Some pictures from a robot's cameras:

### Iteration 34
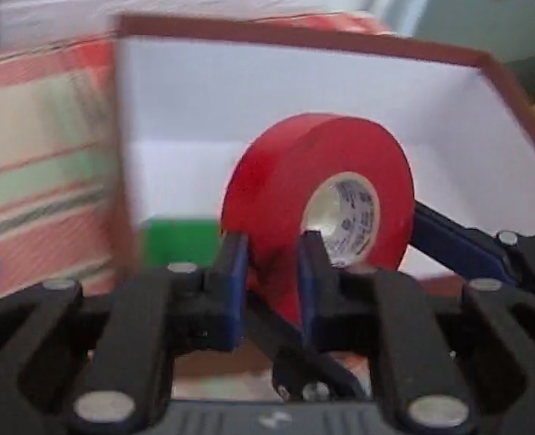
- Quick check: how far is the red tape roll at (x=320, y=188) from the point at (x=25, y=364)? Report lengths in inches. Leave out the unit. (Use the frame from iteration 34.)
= 4.3

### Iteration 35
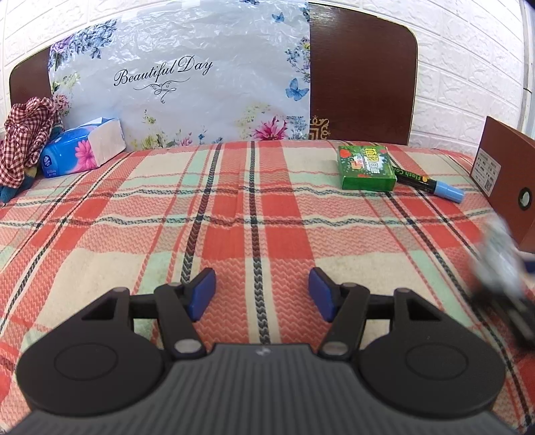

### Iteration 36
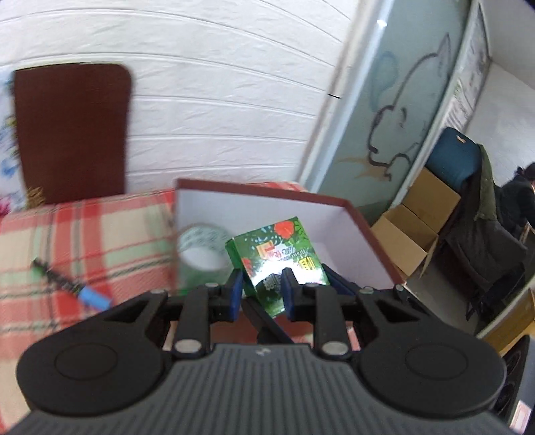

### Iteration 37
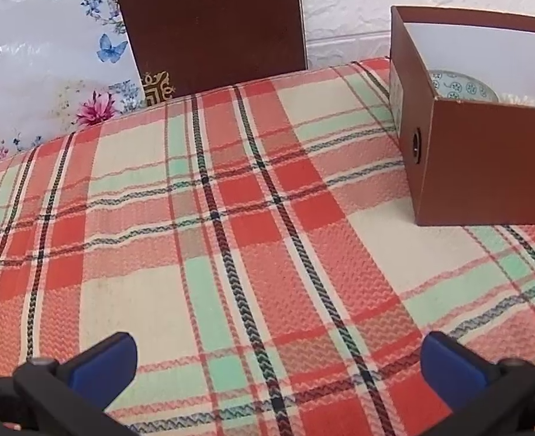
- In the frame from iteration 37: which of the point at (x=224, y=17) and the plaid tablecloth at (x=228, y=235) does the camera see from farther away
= point at (x=224, y=17)
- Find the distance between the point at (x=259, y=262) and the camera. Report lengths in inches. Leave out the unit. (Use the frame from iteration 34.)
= 6.3
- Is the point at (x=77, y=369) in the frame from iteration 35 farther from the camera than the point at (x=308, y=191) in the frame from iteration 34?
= No.
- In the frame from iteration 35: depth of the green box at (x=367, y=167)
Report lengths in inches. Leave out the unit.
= 9.8
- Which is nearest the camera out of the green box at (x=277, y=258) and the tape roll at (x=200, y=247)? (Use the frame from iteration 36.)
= green box
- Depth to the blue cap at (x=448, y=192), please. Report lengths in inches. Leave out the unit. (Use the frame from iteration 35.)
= 9.1
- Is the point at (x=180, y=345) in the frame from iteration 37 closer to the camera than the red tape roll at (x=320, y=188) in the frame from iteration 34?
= No.
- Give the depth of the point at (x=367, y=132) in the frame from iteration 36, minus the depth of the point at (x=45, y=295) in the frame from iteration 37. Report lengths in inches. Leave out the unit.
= 18.7
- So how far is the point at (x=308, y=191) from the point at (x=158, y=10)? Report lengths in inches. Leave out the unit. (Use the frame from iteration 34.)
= 17.0
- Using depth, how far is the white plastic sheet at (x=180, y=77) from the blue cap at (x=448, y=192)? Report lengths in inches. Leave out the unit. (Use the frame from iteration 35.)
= 16.0
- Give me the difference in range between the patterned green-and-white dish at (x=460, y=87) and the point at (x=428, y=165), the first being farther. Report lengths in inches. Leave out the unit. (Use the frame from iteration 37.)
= 4.4
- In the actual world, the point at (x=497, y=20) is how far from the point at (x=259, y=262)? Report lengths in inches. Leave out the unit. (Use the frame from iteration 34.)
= 36.8
